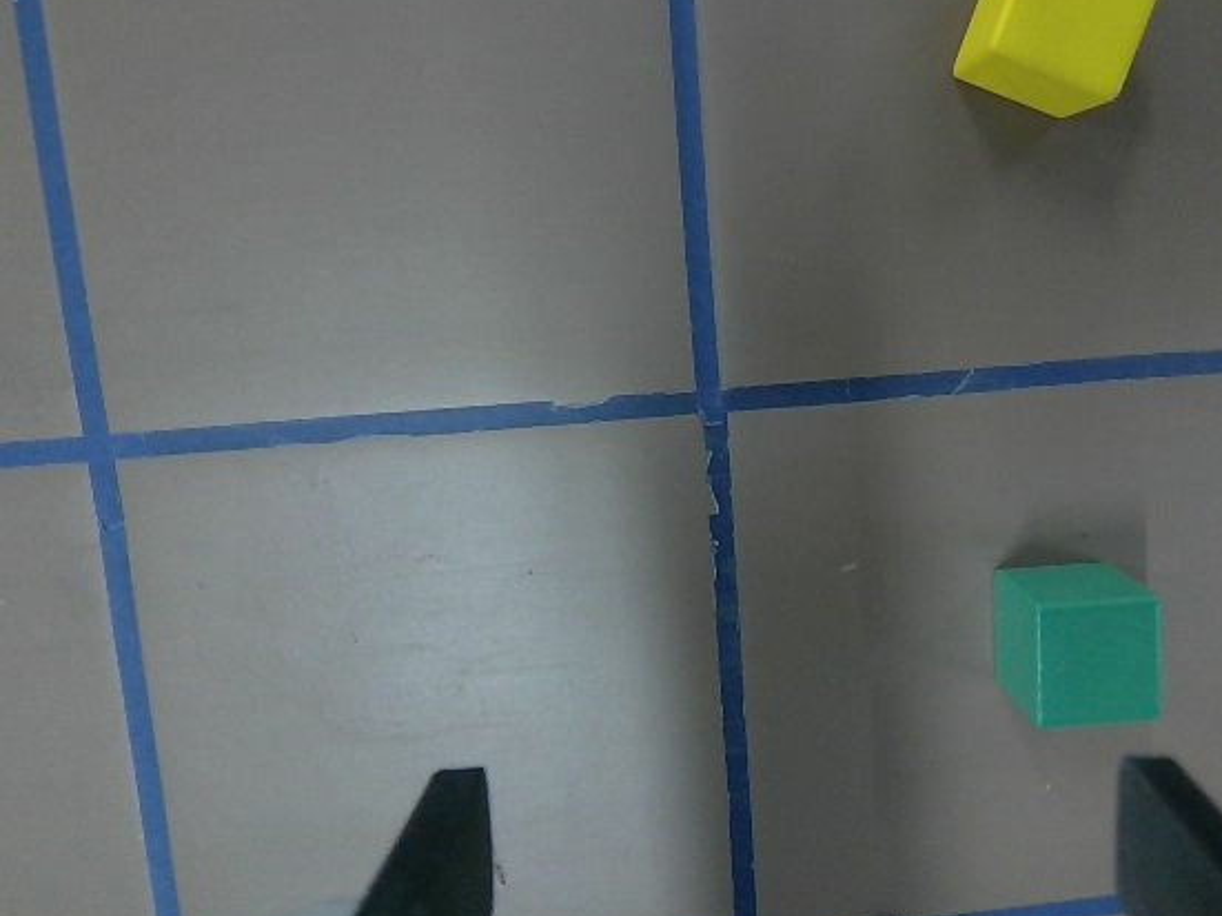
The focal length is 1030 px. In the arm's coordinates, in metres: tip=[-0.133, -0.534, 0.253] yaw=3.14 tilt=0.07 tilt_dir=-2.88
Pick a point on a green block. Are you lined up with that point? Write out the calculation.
Green block: pixel (1076, 624)
Spot straight below the gripper: (705, 500)
Gap right in the picture ≈ 0.134 m
Gap up in the picture ≈ -0.043 m
Picture right, in the arm's axes = (cos(yaw), sin(yaw)) = (cos(3.14), sin(3.14)) = (-1.000, 0.002)
Picture up, in the arm's axes = (-sin(yaw), cos(yaw)) = (-0.002, -1.000)
Move = gap right · picture right + gap up · picture up = 0.134 · (-1.000, 0.002) + (-0.043) · (-0.002, -1.000) = (-0.134, 0.043) m
Goal = tip + move = (-0.133, -0.534) + (-0.134, 0.043) = (-0.267, -0.491) m
Length of the move = √((-0.134)² + 0.043²) = 0.141 m
Lined up (within 0.02 m)? 0.141 ≥ 0.02, so no
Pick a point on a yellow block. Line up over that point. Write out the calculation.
Yellow block: pixel (1067, 1)
Spot straight below the gripper: (705, 500)
Gap right in the picture ≈ 0.126 m
Gap up in the picture ≈ 0.178 m
Picture right, in the arm's axes = (cos(yaw), sin(yaw)) = (cos(3.14), sin(3.14)) = (-1.000, 0.002)
Picture up, in the arm's axes = (-sin(yaw), cos(yaw)) = (-0.002, -1.000)
Move = gap right · picture right + gap up · picture up = 0.126 · (-1.000, 0.002) + 0.178 · (-0.002, -1.000) = (-0.126, -0.178) m
Goal = tip + move = (-0.133, -0.534) + (-0.126, -0.178) = (-0.259, -0.712) m
Length of the move = √((-0.126)² + (-0.178)²) = 0.218 m
Lined up to begin with (within 0.02 m)? 0.218 ≥ 0.02, so no
